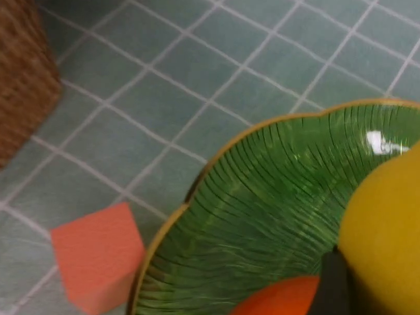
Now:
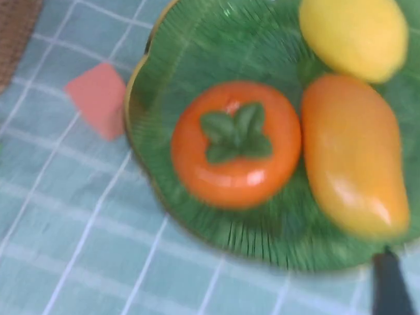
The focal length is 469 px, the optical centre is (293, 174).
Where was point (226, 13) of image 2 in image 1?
[295, 154]
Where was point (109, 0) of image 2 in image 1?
[142, 111]
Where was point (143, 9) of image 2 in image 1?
[188, 131]
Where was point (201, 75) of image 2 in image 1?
[249, 232]
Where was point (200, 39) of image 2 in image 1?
[257, 184]
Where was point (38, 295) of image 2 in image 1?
out of view
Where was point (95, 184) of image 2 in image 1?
out of view
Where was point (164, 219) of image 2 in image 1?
out of view
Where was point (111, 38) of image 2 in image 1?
[135, 161]
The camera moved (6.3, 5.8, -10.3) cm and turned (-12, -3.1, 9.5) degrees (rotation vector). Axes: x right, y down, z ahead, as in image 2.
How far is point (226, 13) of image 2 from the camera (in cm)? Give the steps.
Match in image 1: (295, 154)
Lens distortion: small
With the camera's turn undone = (295, 154) rotated by (12, 3.1, -9.5) degrees = (309, 51)
Parallax in x = 309 − 226 = 83 px
Pixels from centre = 309 − 293 = 16 px
Depth = (focal length × move right − pixels from centre × move ahead) ÷ parallax = (469 × 6.3 − 16 × (-10.3)) ÷ 83 = (2954.7 − (-164.8)) ÷ 83 = 3119.5 ÷ 83 = 37.6 cm
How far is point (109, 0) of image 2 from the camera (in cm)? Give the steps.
Match in image 1: (142, 111)
Lens distortion: small
With the camera's turn undone = (142, 111) rotated by (12, 3.1, -9.5) degrees = (147, 34)
Parallax in x = 147 − 109 = 38 px
Pixels from centre = 147 − 293 = -146 px
Depth = (focal length × move right − pixels from centre × move ahead) ÷ parallax = (469 × 6.3 − (-146) × (-10.3)) ÷ 38 = (2954.7 − 1503.8) ÷ 38 = 1450.9 ÷ 38 = 38.2 cm
